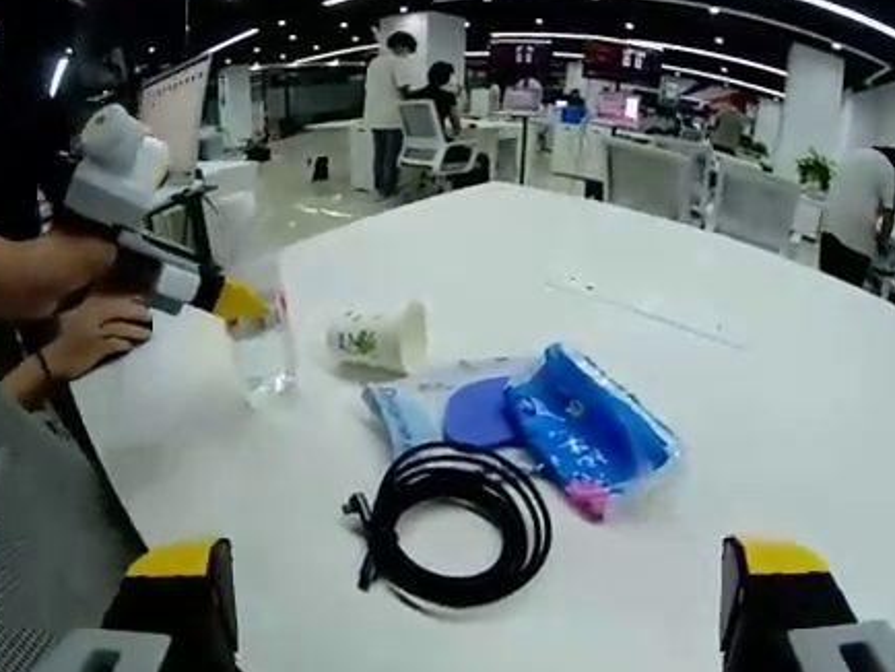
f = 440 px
[request] If the photo is revealed on screen with an upward wipe, which of the paper cup or the blue plastic packet at x=601, y=446 shows up first?
[reply] the blue plastic packet
[request] Would rotating the camera to the left push the blue plastic packet at x=601, y=446 further from the centre of view?
[reply] yes
[request] With the camera looking straight north, which compass direction, west or east, leads from the blue plastic packet at x=601, y=446 toward the paper cup?
[reply] west
